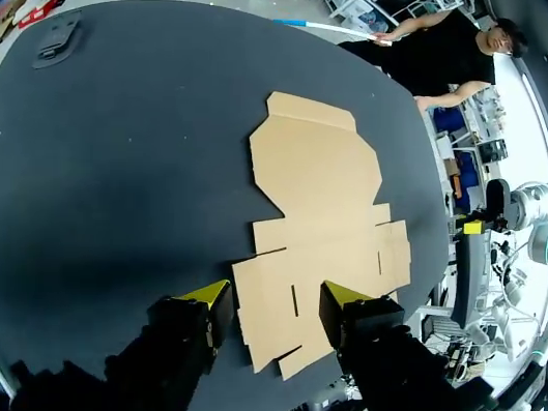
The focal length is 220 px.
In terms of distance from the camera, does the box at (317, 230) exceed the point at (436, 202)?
nope
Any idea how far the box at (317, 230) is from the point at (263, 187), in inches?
That's roughly 3.7 in.
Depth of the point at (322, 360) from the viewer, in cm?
Approximately 26.2 cm.
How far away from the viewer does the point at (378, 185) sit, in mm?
Its depth is about 378 mm.
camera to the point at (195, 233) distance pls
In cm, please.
The point at (195, 233) sits about 20.9 cm away.
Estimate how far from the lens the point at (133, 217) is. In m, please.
It's roughly 0.180 m from the lens.
